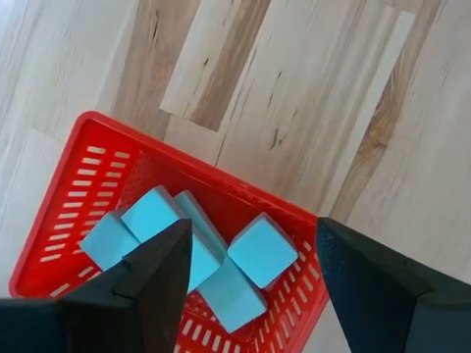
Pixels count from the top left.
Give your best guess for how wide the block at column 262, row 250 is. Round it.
3 cm
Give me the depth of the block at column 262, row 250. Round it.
18 cm
